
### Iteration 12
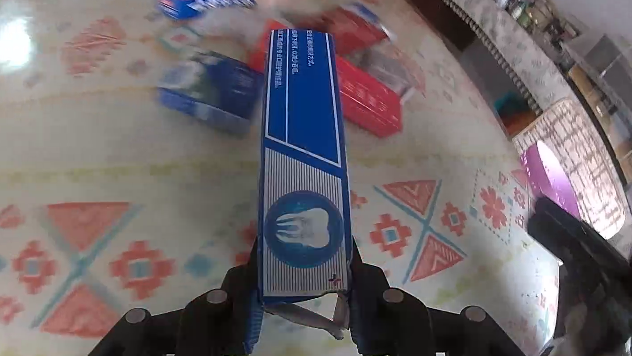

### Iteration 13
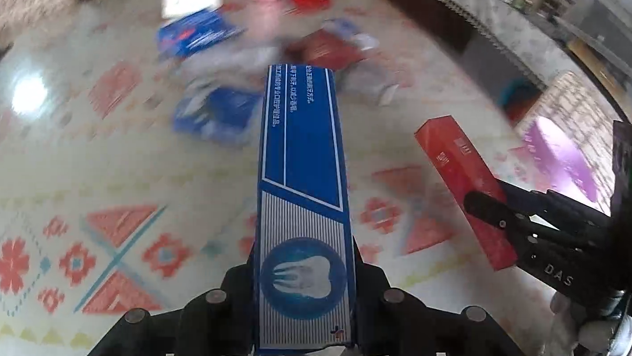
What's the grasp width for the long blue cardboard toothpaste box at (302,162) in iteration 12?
Looks like 3.2 centimeters.
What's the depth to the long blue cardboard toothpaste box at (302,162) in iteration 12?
The camera is 9.9 centimeters from the long blue cardboard toothpaste box at (302,162) in iteration 12.
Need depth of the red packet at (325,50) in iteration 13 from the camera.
26.2 centimeters.
